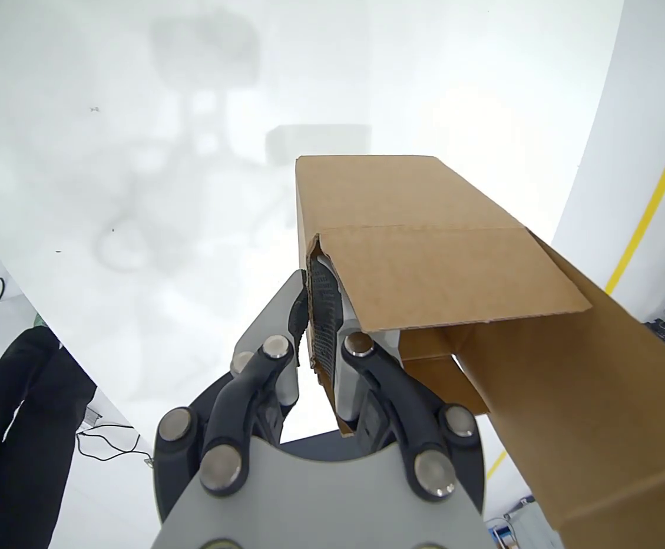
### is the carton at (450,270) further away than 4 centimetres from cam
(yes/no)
yes

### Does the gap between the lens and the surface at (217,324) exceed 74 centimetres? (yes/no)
no

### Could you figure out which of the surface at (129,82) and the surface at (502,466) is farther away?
the surface at (502,466)

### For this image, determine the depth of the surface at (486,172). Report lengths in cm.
29 centimetres

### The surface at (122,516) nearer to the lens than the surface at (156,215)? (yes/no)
no

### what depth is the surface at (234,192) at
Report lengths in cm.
25 centimetres

